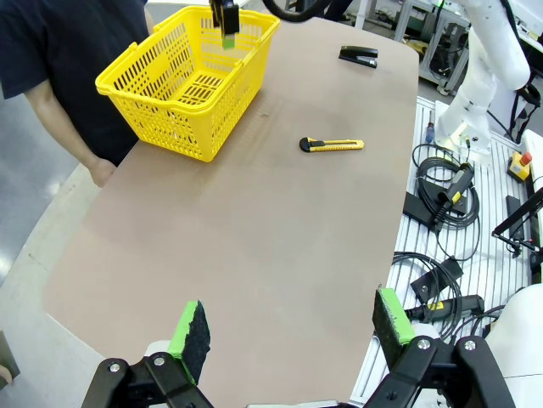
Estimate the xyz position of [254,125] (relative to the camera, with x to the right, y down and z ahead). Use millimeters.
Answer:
(-35, -184, 684)

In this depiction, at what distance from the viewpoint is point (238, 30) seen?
1.526 feet

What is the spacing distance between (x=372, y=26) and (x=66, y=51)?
308.6 centimetres

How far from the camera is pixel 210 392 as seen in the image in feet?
1.367

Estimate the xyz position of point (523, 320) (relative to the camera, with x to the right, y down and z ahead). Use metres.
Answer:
(0.411, 0.184, 0.350)

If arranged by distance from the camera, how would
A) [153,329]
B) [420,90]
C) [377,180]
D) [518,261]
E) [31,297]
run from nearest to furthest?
1. [153,329]
2. [377,180]
3. [518,261]
4. [31,297]
5. [420,90]

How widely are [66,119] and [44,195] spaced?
4.478ft

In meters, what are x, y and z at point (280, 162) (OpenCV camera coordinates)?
(0.021, -0.090, 0.634)

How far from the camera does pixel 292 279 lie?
1.691ft

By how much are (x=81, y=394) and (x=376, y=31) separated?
3.694 metres

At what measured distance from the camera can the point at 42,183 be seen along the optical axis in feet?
5.489

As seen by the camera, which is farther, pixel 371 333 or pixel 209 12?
pixel 209 12

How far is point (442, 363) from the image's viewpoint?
83mm

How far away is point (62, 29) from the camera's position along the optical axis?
477 millimetres

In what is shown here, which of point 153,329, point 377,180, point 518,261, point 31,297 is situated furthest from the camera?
point 31,297

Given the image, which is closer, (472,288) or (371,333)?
(371,333)

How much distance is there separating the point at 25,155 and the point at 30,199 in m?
0.491

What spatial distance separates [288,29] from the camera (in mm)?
918

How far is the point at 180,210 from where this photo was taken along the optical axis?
1.876ft

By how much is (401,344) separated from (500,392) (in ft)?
0.139

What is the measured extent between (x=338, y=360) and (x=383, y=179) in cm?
37.8

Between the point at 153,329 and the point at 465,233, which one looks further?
the point at 465,233

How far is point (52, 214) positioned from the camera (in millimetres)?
1515
